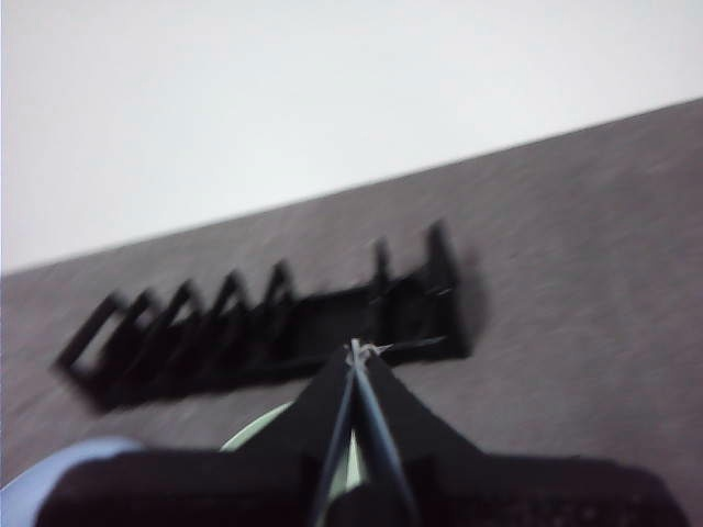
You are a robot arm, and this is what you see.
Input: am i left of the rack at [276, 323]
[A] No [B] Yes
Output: [A] No
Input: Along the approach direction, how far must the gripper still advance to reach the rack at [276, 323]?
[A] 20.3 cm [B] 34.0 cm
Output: [B] 34.0 cm
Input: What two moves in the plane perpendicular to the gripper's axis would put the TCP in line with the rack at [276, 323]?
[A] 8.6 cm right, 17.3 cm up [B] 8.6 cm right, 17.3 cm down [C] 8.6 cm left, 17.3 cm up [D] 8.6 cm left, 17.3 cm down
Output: [D] 8.6 cm left, 17.3 cm down
